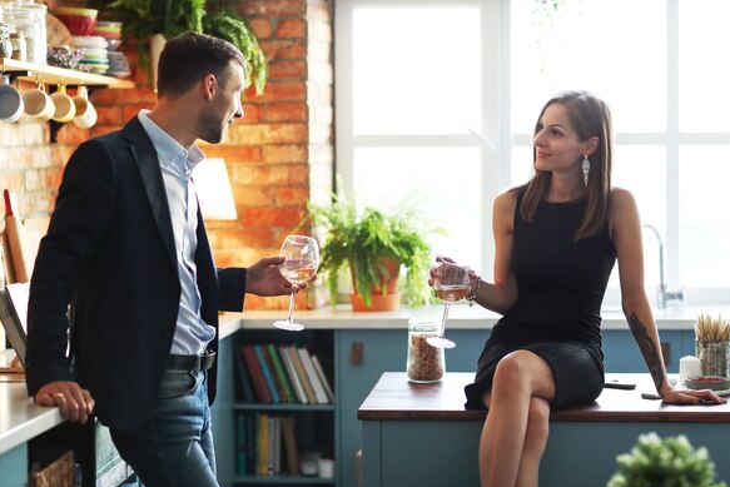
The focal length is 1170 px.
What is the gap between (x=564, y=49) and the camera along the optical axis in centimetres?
480

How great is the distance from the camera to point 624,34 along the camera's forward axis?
4.86m

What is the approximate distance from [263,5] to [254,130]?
0.49m

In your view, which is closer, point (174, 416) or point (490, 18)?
point (174, 416)

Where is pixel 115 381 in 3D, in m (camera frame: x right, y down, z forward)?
(-0.52, 0.29, 2.45)

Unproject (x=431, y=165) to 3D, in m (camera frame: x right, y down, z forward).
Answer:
(0.28, -0.33, 4.93)

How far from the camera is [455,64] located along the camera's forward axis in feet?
16.1

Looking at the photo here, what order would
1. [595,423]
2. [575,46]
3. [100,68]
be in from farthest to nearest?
1. [575,46]
2. [100,68]
3. [595,423]

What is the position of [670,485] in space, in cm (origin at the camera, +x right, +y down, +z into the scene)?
(41, 32, 157)

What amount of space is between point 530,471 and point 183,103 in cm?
119

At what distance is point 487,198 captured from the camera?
4.90 m

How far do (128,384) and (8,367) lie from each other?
632 millimetres

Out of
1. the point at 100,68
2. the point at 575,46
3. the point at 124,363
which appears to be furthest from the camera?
the point at 575,46

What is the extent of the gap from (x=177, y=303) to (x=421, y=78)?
2.67 metres

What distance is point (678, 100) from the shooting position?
486 cm

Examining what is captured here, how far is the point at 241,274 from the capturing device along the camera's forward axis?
294 centimetres

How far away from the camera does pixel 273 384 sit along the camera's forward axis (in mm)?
4460

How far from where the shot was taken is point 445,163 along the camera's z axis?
194 inches

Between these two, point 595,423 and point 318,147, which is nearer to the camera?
point 595,423

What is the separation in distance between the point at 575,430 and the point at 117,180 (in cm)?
129

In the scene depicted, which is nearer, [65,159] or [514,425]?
[514,425]

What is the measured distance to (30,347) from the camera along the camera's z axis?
2345 millimetres

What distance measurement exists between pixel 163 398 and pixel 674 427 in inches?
50.1
